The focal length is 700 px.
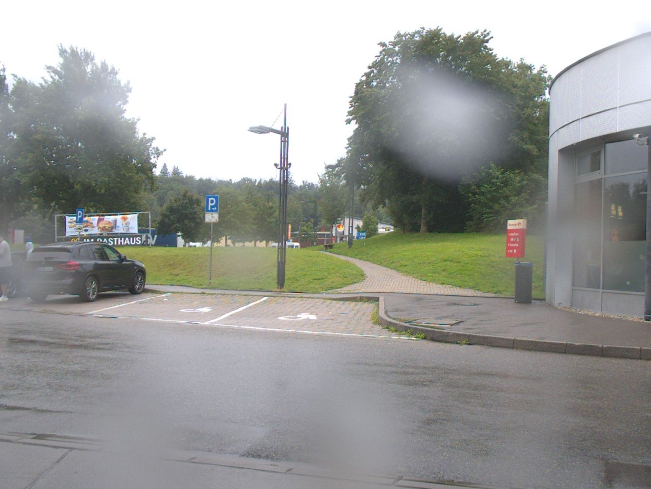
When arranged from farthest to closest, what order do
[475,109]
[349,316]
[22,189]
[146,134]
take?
[146,134] → [22,189] → [475,109] → [349,316]

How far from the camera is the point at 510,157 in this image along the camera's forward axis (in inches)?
1691

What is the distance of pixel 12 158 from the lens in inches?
2041

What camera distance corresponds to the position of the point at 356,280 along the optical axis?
2475cm

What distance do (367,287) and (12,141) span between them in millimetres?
43952

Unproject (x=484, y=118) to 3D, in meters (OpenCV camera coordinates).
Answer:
(9.29, -7.03, 40.56)

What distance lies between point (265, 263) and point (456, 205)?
23756mm

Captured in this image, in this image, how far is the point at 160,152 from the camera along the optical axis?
54.8m

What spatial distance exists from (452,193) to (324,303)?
33254 mm

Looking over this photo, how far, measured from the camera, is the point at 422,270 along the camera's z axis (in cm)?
2722

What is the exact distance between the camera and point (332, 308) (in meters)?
17.4

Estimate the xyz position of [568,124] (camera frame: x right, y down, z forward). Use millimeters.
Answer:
(5705, -2692, 16269)

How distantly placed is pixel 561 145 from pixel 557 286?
3.22 meters

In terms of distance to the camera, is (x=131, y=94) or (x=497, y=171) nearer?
(x=497, y=171)

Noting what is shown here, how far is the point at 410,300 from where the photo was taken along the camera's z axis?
17323mm

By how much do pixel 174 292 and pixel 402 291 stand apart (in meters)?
7.61

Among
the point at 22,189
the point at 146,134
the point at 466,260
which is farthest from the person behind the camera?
the point at 146,134

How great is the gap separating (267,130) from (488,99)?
23.1 meters

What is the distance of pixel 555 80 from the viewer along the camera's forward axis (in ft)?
57.0

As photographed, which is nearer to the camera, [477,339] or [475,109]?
[477,339]

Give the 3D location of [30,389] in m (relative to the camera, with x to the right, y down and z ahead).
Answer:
(-3.17, 1.48, 7.57)

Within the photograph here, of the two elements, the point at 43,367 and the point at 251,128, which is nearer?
the point at 43,367

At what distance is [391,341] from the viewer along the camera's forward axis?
1146cm
